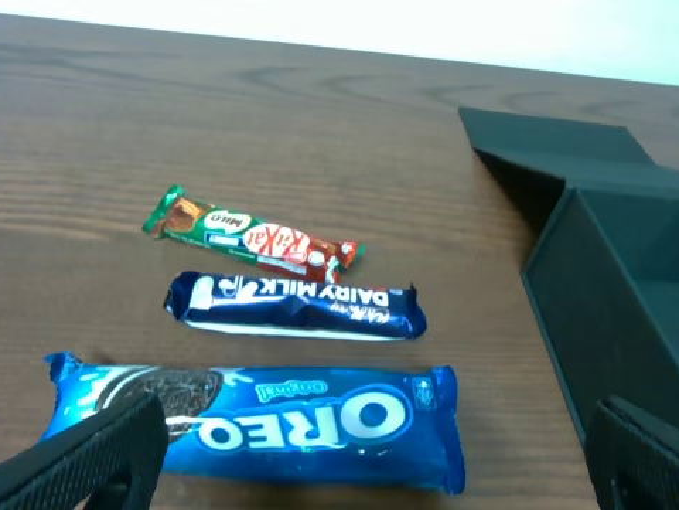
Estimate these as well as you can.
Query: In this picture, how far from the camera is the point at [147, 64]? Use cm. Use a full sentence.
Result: The point at [147, 64] lies at roughly 48.6 cm from the camera.
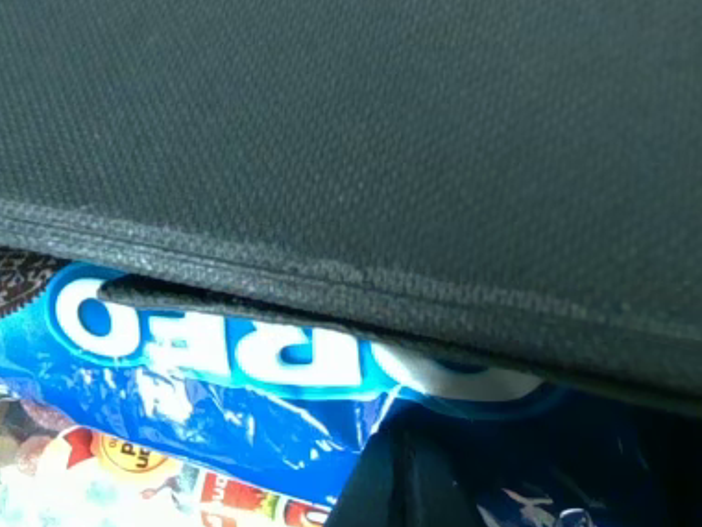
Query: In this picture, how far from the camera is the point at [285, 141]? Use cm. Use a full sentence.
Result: The point at [285, 141] lies at roughly 6.3 cm from the camera.
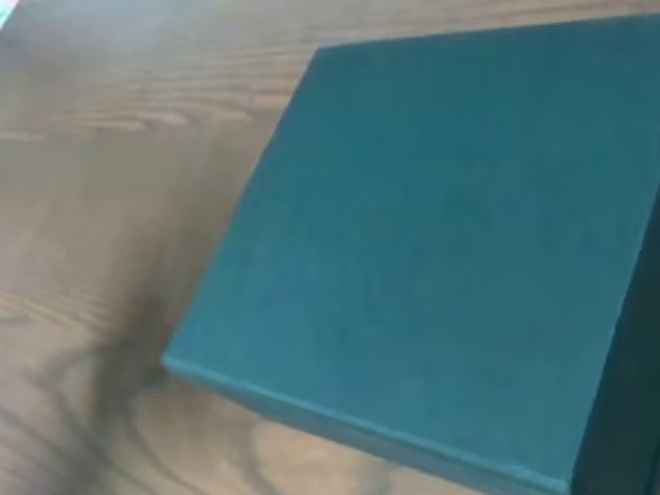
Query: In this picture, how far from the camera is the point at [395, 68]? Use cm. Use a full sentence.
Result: The point at [395, 68] lies at roughly 34.0 cm from the camera.
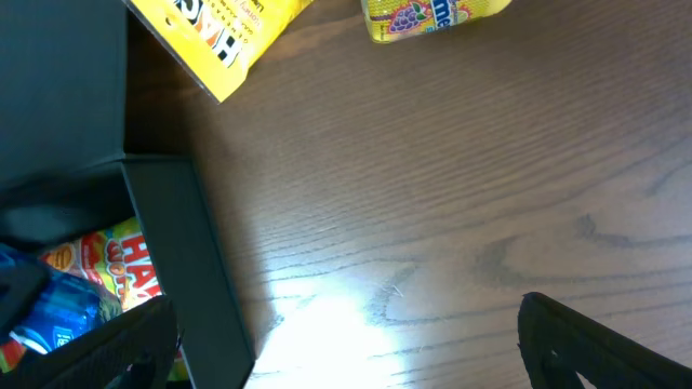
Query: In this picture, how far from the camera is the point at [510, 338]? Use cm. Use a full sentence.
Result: The point at [510, 338] lies at roughly 27.8 cm from the camera.
